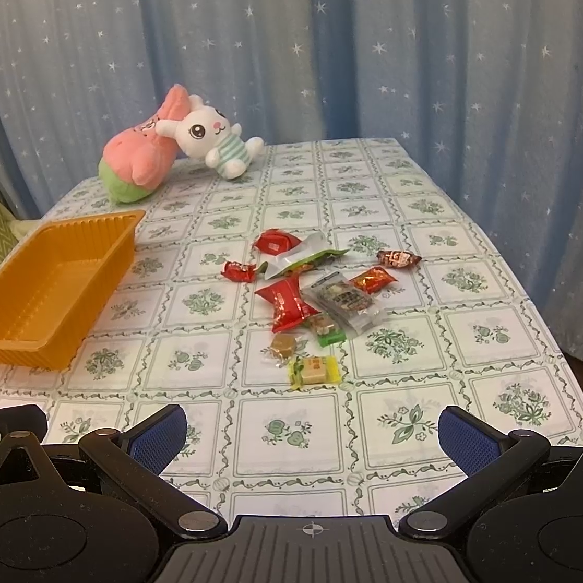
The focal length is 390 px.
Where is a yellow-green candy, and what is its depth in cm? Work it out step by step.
Position in the image: (314, 370)
Endpoints: (289, 375), (339, 368)
Span in pixels = √((339 - 289)² + (375 - 368)²) = 50 px
Actual span ≈ 4.5 cm
Depth = focal length × actual span / span in pixels = 390 × 4.5 / 50 = 35.1 cm
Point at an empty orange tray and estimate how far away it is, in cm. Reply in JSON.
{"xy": [47, 294], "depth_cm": 48.1}
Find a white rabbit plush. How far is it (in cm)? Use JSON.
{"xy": [214, 140], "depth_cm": 63.7}
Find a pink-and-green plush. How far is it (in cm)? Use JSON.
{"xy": [139, 161], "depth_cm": 58.5}
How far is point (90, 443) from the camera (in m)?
0.078
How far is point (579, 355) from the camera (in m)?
1.177
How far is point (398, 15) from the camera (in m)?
0.641
